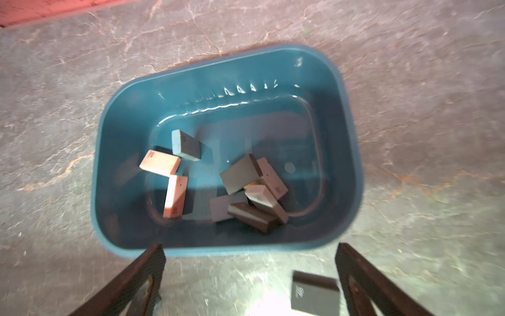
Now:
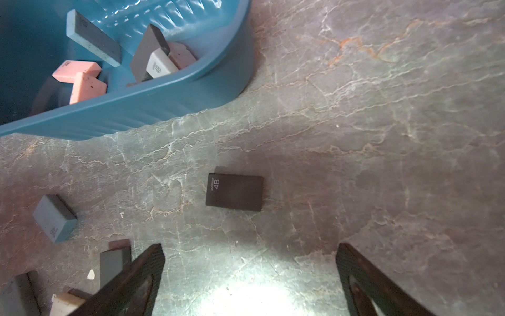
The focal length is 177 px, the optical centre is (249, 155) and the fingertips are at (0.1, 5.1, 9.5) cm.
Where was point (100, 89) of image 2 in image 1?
[184, 183]
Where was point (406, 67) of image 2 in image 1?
[456, 210]
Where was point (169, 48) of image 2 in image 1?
[261, 170]
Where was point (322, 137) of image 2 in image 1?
[387, 258]
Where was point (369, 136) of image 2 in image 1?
[426, 263]
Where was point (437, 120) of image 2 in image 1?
[480, 259]
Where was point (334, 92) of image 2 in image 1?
[396, 221]
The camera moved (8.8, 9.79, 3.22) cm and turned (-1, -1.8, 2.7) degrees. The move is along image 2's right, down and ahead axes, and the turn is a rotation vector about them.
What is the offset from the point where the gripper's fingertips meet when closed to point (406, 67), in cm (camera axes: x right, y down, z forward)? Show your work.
In image 1: (456, 210)
Lens distortion: small, but non-square pixels can throw off triangulation
Estimated depth ≈ 13.2 cm
Right of the camera ≈ 11.8 cm
Down from the camera ≈ -6.1 cm
From the fingertips = (right, down, depth) - fingertips = (11.8, -6.1, 13.2) - (0.1, 5.1, 9.5) = (11.7, -11.2, 3.7) cm
Between the fingers? no
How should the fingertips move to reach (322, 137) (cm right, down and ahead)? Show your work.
In image 1: (387, 258)
Lens distortion: small, but non-square pixels can throw off triangulation
Estimated depth ≈ 13.8 cm
Right of the camera = (x - centre x) · depth / focal length = (322 - 249) · 13.8 / 177 = 5.7 cm
Down from the camera = (y - centre y) · depth / focal length = (137 - 155) · 13.8 / 177 = -1.4 cm
From the fingertips = (right, down, depth) - fingertips = (5.7, -1.4, 13.8) - (0.1, 5.1, 9.5) = (5.6, -6.5, 4.3) cm
Between the fingers? no
